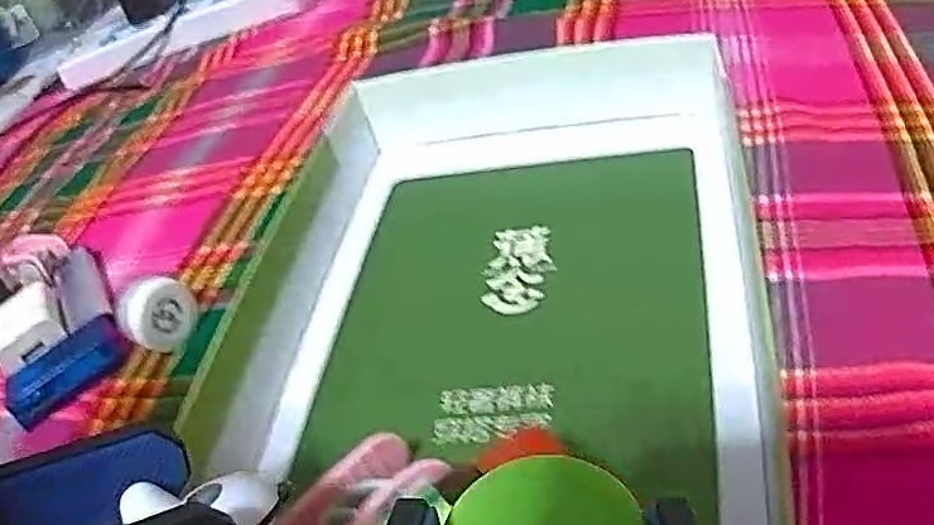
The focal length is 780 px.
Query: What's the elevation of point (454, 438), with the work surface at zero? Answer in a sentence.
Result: It's 0.0 centimeters up.
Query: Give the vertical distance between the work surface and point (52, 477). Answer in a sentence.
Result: It's 7.0 centimeters up.
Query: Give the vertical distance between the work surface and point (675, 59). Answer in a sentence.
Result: It's 2.7 centimeters up.
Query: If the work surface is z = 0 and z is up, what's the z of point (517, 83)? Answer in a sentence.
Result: Its height is 2.7 centimeters.
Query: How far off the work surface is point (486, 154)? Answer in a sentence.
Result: It's 0.0 centimeters up.
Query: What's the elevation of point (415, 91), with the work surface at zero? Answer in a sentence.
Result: Its height is 3.1 centimeters.
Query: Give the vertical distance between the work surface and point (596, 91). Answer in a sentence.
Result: Its height is 1.8 centimeters.
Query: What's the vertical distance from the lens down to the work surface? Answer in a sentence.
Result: The camera is at 15.9 centimeters.
